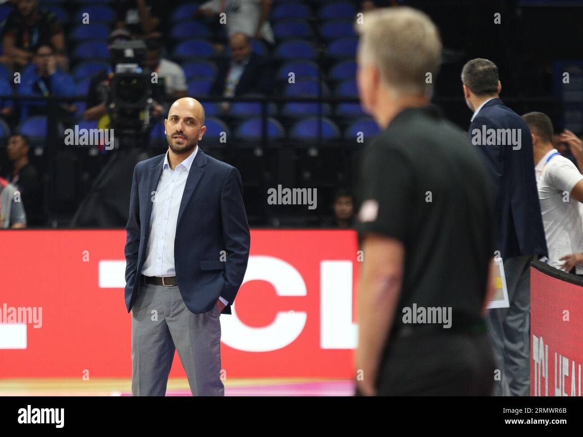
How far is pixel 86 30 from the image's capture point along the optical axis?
713 inches

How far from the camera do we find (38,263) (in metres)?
10.6

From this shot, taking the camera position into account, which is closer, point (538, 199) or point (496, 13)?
point (538, 199)

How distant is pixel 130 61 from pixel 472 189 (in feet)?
28.2

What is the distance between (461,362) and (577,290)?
170 inches

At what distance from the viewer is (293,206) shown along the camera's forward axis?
13.2 meters

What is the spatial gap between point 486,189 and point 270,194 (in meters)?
8.51

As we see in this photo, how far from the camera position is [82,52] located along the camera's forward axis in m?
17.5

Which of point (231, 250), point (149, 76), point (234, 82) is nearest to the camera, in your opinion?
point (231, 250)

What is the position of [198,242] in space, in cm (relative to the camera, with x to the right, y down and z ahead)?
(-45, 12, 744)

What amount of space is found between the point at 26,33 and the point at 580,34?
712 cm

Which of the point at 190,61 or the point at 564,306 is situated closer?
the point at 564,306

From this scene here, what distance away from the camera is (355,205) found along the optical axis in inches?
482

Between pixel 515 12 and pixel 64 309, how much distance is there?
968 centimetres

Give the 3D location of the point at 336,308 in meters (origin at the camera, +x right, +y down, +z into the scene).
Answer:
(0.31, 0.62, 10.62)

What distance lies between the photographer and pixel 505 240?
27.3 ft

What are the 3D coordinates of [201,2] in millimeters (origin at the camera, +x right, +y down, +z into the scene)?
(-1067, -2559, 18313)

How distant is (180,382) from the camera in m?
10.5

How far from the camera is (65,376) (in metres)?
10.5

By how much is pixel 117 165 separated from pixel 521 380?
4482 mm

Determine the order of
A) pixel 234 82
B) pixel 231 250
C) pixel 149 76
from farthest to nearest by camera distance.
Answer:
pixel 234 82
pixel 149 76
pixel 231 250

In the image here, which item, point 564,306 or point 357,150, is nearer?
point 564,306

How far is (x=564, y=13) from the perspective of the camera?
19295 millimetres
